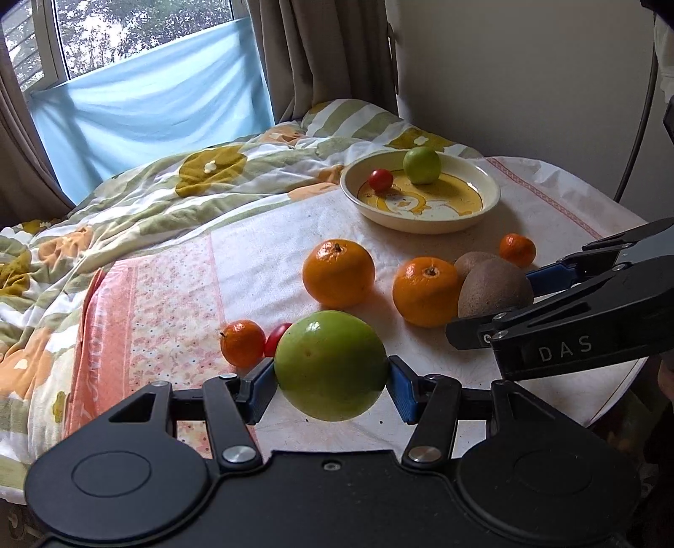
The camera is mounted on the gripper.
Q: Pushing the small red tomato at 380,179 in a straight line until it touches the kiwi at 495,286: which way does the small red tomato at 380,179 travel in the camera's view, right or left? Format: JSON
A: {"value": "right"}
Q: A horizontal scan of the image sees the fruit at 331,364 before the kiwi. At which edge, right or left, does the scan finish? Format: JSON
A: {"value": "right"}
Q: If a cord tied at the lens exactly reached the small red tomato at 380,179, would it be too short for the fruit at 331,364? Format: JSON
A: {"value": "no"}
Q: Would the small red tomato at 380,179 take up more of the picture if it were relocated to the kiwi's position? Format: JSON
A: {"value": "yes"}
